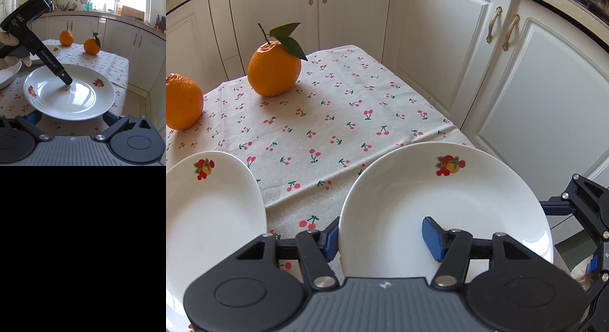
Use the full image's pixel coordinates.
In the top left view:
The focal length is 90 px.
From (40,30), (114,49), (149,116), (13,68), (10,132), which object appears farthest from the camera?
(40,30)

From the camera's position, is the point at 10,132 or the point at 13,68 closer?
the point at 10,132

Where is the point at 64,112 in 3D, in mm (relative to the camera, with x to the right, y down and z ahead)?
(-28, 46, 140)

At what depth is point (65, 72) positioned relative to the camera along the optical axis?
0.174m

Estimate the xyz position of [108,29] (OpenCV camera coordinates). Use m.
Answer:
(0.291, -0.596, 0.915)

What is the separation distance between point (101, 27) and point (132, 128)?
3.636 ft

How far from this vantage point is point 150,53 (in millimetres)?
811

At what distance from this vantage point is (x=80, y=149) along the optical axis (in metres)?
0.044

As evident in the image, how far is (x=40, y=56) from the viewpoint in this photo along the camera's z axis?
13.0 cm

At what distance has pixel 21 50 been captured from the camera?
139mm

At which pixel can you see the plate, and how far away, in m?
[69,99], 0.162 m

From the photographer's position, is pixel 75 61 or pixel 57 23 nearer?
pixel 75 61

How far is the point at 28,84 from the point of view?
5.62 inches

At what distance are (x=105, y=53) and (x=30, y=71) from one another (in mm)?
380

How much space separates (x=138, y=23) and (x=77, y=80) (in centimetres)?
96.8

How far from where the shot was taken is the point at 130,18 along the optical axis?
3.295 feet

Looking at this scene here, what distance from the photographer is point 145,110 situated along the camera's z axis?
0.918 meters

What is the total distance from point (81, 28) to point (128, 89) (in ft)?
3.203
